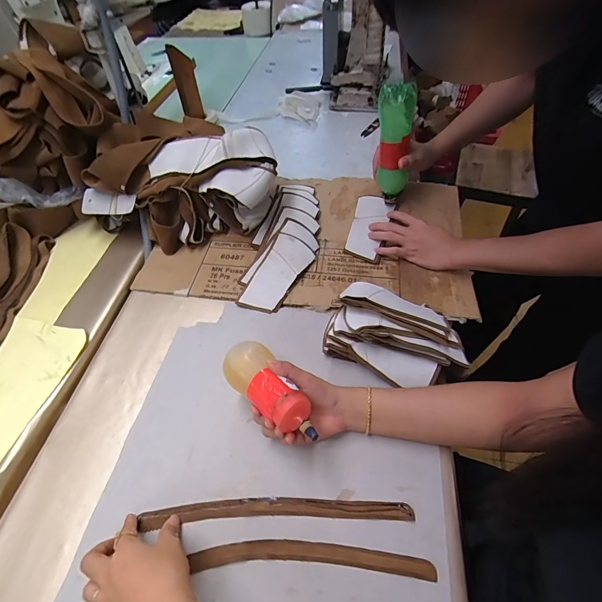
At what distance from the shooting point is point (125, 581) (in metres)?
0.314

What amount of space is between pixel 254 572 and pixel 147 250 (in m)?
0.551

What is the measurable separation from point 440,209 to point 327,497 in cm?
55.9

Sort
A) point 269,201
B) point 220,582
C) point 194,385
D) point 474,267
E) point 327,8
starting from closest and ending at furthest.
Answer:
point 220,582, point 194,385, point 474,267, point 269,201, point 327,8

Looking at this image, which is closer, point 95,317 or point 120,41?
point 95,317

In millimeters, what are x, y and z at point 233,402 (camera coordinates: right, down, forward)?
(-95, 143, 495)

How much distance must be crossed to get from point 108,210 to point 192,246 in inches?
6.28

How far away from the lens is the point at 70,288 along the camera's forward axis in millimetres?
632

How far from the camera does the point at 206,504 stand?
0.417 meters

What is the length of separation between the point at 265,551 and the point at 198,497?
0.323 feet

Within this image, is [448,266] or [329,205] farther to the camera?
[329,205]

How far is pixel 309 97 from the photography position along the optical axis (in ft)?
3.231

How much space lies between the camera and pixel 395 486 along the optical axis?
0.422 m

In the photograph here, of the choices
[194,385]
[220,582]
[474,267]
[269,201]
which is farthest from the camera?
[269,201]

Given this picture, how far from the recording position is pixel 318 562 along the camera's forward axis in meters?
0.379

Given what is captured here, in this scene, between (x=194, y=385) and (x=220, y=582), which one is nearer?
(x=220, y=582)

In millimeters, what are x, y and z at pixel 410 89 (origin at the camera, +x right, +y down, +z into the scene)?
(177, -342, 573)

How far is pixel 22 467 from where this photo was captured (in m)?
0.452

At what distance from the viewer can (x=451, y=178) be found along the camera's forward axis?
1344 mm

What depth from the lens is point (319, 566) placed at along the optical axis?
1.238ft

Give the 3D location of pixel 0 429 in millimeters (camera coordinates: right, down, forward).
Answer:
(-399, 171, 471)

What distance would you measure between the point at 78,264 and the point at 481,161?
3.607 feet

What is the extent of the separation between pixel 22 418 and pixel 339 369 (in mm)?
441
